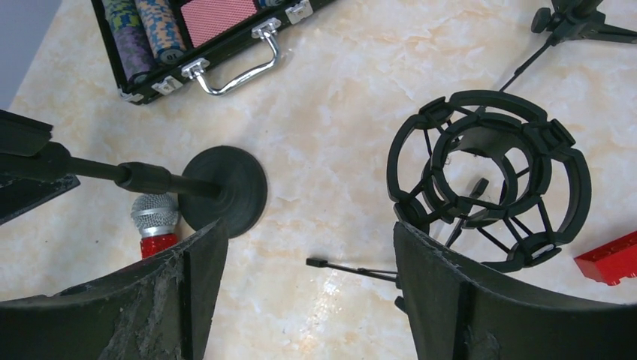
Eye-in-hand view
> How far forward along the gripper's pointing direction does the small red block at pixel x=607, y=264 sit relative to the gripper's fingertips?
The small red block at pixel x=607, y=264 is 4.0 cm ahead.
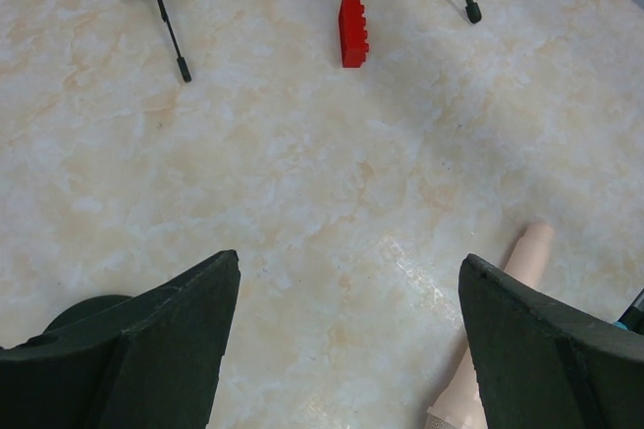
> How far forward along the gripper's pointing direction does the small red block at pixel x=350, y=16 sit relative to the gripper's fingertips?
The small red block at pixel x=350, y=16 is 35.2 cm ahead.
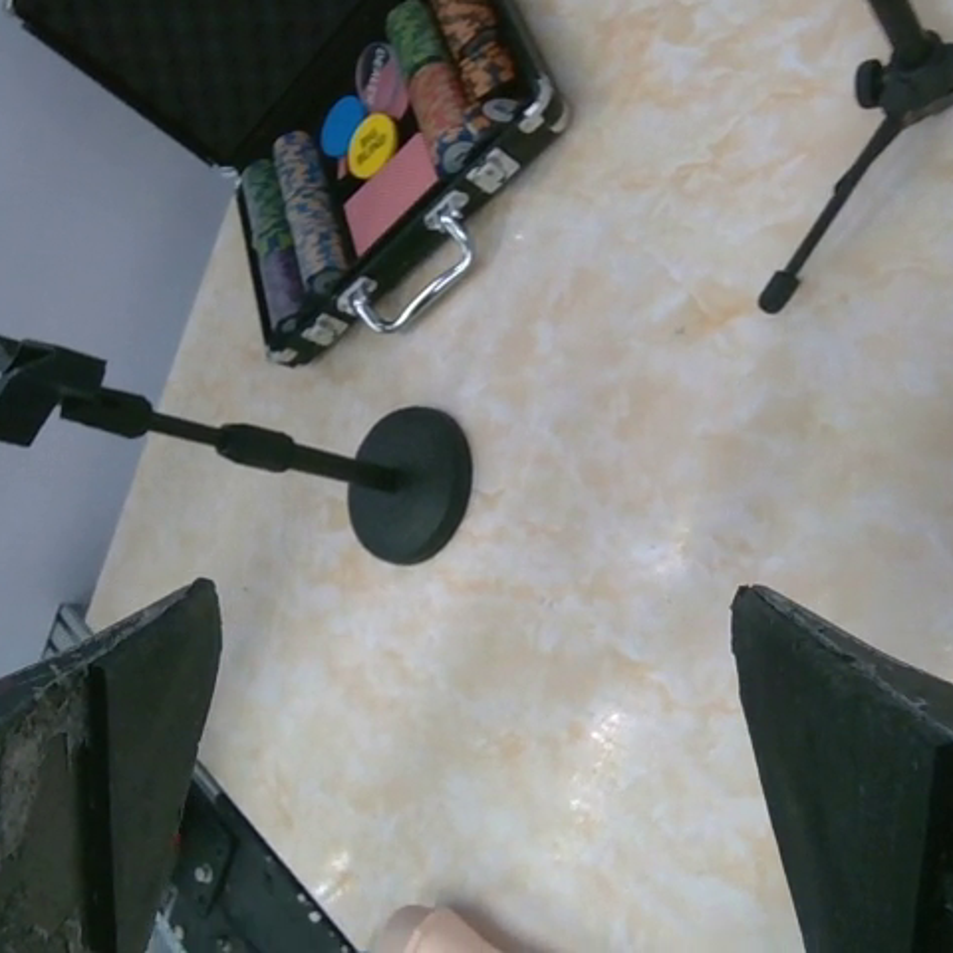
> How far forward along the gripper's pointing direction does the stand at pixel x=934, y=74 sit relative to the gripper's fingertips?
The stand at pixel x=934, y=74 is 29.9 cm ahead.
